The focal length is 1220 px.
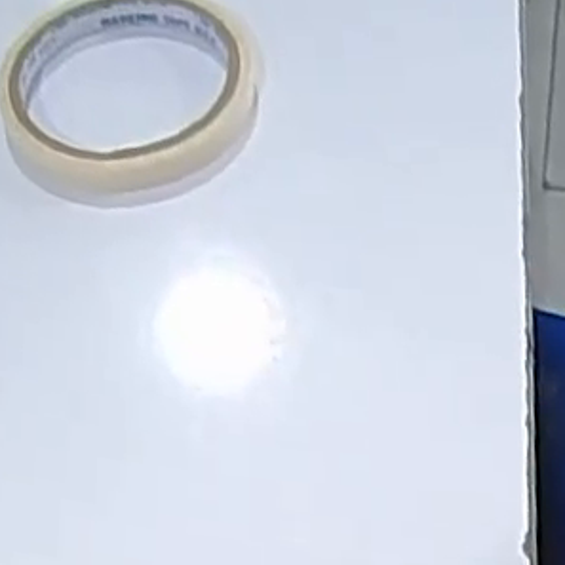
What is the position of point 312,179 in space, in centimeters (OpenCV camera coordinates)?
(2.0, -6.9, 82.4)

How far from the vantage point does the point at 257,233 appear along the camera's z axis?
829mm

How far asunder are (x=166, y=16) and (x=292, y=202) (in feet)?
1.163

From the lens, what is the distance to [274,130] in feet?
2.579

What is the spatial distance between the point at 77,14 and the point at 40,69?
0.026 m

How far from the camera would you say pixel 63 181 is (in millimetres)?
428

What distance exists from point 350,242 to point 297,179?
6.4 centimetres

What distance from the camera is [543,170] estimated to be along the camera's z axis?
1.362 m

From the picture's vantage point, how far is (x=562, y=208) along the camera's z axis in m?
1.357

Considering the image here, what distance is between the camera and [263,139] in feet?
2.592

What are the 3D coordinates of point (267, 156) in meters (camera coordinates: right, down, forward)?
(-0.010, -0.081, 0.798)

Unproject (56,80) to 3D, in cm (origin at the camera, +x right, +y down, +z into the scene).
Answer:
(-8.7, -7.7, 46.8)

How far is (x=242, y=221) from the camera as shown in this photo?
821 millimetres

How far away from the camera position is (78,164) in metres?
0.425

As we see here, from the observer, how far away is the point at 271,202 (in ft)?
2.695
